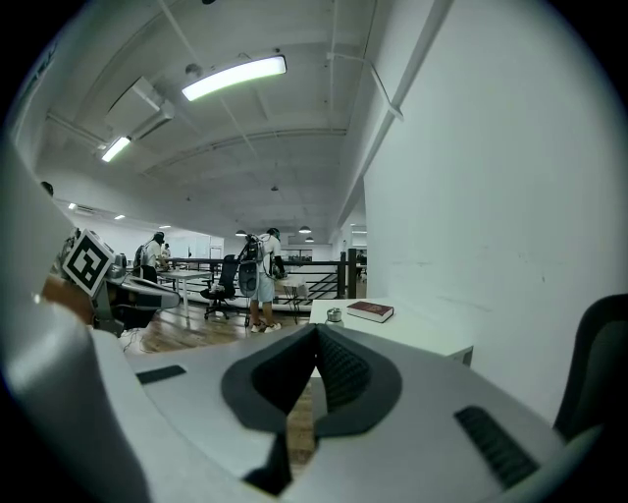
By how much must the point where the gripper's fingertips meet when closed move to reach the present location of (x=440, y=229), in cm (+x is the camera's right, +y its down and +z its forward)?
(58.2, -15.5, 47.0)

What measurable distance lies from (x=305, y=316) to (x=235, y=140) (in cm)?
377.9

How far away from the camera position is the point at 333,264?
293.2 centimetres

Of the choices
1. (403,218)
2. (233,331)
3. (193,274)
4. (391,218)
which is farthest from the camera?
(193,274)

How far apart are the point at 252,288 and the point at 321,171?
3.459 metres

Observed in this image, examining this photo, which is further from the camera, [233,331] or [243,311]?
[243,311]

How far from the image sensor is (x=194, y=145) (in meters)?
2.205

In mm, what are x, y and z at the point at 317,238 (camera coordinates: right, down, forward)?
(-5, -478, 5440)

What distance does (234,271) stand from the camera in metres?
2.661

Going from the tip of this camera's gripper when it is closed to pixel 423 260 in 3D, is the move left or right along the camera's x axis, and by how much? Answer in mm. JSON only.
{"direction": "right", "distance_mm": 584}

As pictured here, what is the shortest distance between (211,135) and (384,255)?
3612mm

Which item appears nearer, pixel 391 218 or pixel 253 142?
pixel 391 218

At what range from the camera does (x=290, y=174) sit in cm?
387.8

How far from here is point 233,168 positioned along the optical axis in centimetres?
329.5

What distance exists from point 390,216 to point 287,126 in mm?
2543

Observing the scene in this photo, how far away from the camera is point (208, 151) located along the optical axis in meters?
2.470

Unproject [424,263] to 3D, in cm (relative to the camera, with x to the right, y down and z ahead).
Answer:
(57.8, 6.8, 70.0)

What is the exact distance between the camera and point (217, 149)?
2.480 meters

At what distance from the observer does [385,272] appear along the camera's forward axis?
1208mm

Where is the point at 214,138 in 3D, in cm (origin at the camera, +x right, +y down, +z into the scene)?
(-205.3, -225.2, 216.4)

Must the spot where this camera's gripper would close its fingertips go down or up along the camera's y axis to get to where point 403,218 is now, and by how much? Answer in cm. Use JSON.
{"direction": "up", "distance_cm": 27.3}

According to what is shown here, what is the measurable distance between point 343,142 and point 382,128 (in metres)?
2.072

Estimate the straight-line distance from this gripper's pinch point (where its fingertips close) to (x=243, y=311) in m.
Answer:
3.246

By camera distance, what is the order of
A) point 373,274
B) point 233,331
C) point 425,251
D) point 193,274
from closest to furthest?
1. point 425,251
2. point 373,274
3. point 233,331
4. point 193,274

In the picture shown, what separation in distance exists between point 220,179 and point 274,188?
170.8 centimetres

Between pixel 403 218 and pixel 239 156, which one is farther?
pixel 239 156

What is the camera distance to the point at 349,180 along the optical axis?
7.798 ft
